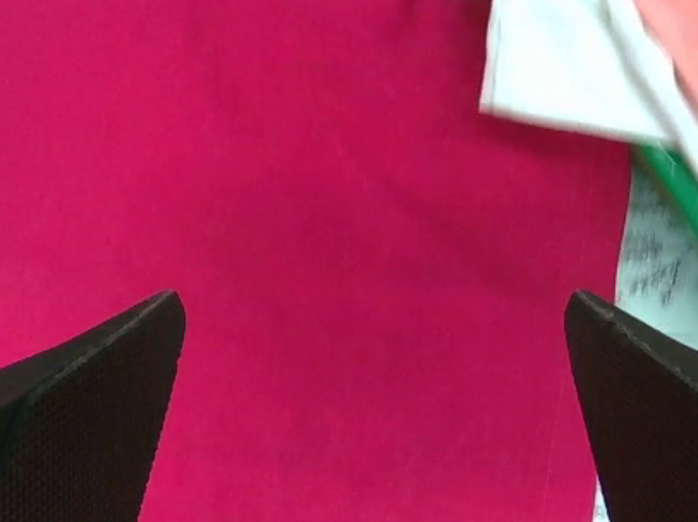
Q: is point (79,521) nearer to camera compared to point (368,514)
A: yep
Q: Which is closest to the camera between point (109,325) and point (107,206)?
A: point (109,325)
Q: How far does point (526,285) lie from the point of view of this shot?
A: 10.0 inches
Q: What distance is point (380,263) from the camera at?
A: 10.2 inches
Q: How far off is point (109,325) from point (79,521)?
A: 1.3 inches
